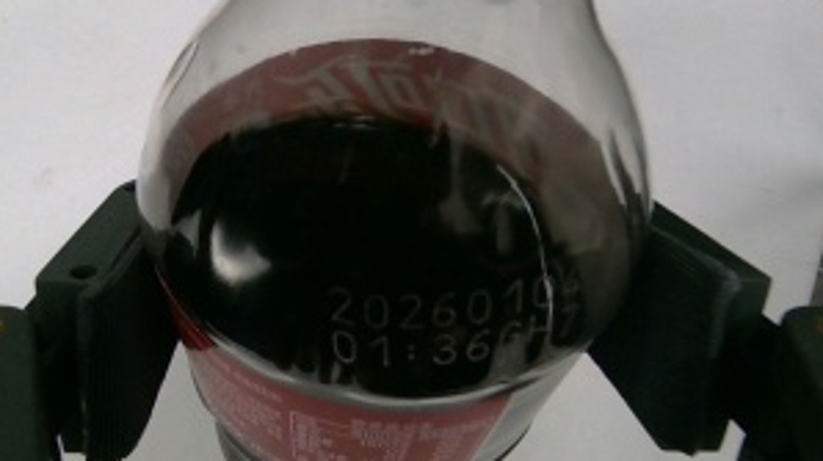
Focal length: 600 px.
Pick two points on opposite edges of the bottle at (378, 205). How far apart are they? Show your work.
Actual size ≈ 6.8 cm
Endpoints: (139, 205), (647, 205)
Size in the image = 647 − 139 = 508 px
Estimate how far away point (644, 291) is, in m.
0.09
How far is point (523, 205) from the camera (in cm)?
6.6
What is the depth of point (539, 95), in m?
0.07
